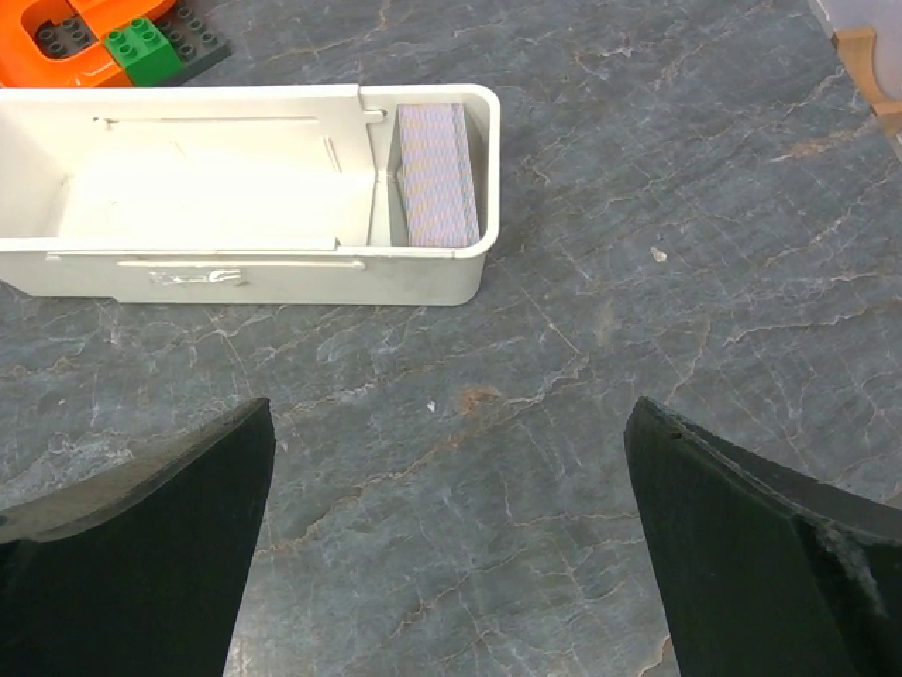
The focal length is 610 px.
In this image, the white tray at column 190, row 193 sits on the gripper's left.
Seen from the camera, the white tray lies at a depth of thirty-five centimetres.
